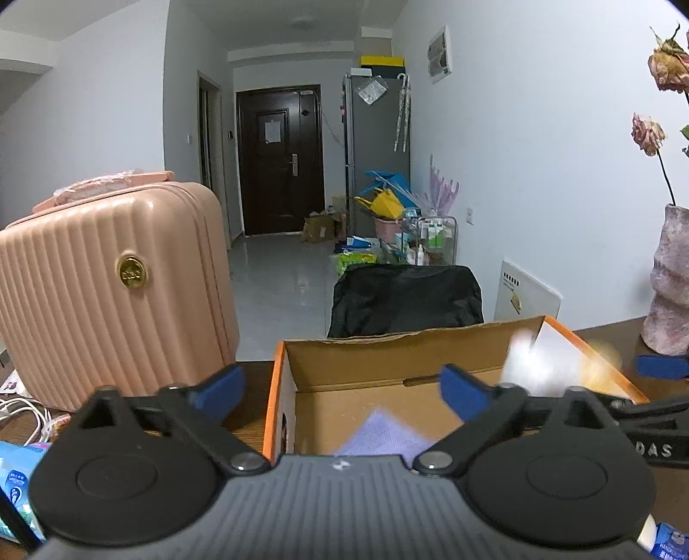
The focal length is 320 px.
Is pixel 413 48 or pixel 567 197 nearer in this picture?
pixel 567 197

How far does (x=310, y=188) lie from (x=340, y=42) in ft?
7.106

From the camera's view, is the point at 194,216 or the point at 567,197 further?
the point at 567,197

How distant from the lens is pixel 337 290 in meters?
1.068

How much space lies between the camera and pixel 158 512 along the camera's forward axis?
0.038m

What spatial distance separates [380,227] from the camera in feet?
8.516

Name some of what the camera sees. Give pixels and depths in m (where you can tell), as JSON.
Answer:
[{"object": "open cardboard box", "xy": [388, 358], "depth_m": 0.350}, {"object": "blue packet", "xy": [17, 478]}, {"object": "pink ribbed case", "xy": [108, 293], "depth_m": 0.217}]

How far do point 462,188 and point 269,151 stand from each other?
3.308 metres

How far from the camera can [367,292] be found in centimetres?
110.3

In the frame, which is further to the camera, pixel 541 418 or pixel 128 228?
pixel 128 228

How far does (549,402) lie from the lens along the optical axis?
0.082 metres

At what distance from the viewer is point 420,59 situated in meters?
1.995

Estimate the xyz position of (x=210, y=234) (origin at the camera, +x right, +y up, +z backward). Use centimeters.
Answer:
(-12.9, 5.3, -29.3)

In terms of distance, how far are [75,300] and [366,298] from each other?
3.091ft

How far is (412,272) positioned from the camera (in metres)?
1.085

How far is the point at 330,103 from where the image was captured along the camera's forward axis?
13.081 ft

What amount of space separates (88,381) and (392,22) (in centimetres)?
374.9

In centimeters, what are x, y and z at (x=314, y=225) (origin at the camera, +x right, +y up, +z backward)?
(-35.9, 79.3, -400.5)
